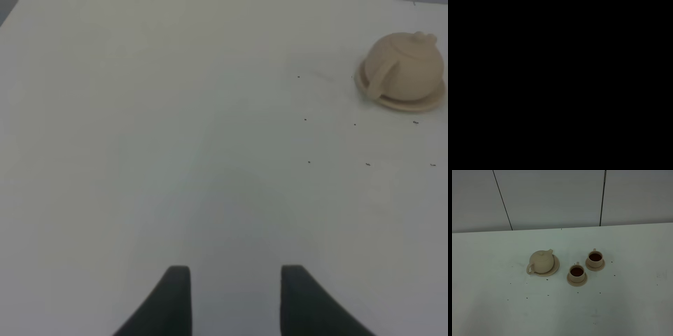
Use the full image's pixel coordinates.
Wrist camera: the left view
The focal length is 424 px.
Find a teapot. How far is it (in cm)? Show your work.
Position in the image: (406, 66)
Edge pixels: (401, 33), (405, 100)
Apparent size = sqrt((405 - 401)^2 + (100 - 33)^2) = 67 px
Actual size: about 6.7 cm
Depth = focal length * actual size / apparent size = 424 * 6.7 / 67 = 42.4 cm
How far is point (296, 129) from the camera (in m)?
0.441
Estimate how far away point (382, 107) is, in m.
0.462
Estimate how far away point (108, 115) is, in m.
0.450
